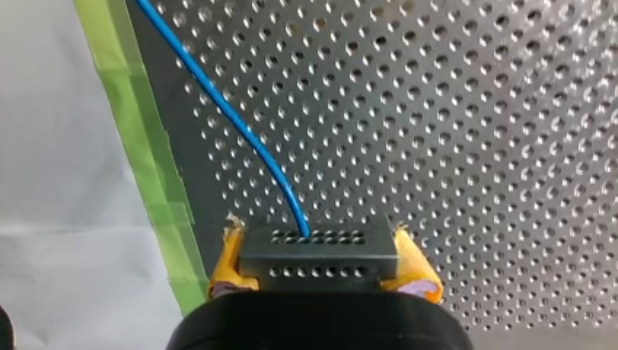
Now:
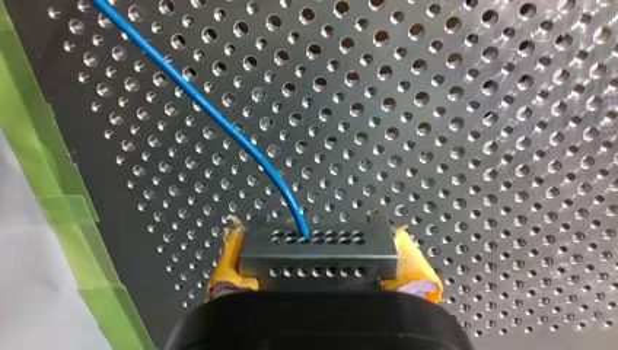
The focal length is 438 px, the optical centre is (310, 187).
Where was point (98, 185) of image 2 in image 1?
[197, 196]
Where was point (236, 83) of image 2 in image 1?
[320, 118]
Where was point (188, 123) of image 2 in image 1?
[277, 148]
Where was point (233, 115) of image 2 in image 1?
[315, 143]
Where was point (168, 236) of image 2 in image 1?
hidden
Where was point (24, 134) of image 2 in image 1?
[141, 154]
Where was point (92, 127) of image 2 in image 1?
[199, 149]
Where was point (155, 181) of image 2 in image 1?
[244, 193]
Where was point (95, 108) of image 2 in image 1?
[203, 135]
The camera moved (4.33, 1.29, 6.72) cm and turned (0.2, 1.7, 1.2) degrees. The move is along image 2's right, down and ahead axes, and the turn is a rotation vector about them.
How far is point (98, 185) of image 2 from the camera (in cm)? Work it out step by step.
In image 1: (197, 196)
Lens distortion: small
Without the rotation = (197, 196) rotated by (-0.2, -1.7, -1.2) degrees = (183, 200)
Disparity in x = 183 − 98 = 85 px
Pixels from centre = 183 − 310 = -127 px
Depth = (focal length × move right − pixels from centre × move ahead) ÷ disparity = (438 × 4.33 − (-127) × 6.72) ÷ 85 = (1896.54 − (-853.44)) ÷ 85 = 2749.98 ÷ 85 = 32.4 cm
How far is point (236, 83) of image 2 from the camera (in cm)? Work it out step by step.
In image 1: (320, 118)
Lens distortion: small
Without the rotation = (320, 118) rotated by (-0.2, -1.7, -1.2) degrees = (306, 120)
Disparity in x = 306 − 236 = 70 px
Pixels from centre = 306 − 310 = -4 px
Depth = (focal length × move right − pixels from centre × move ahead) ÷ disparity = (438 × 4.33 − (-4) × 6.72) ÷ 70 = (1896.54 − (-26.88)) ÷ 70 = 1923.42 ÷ 70 = 27.5 cm
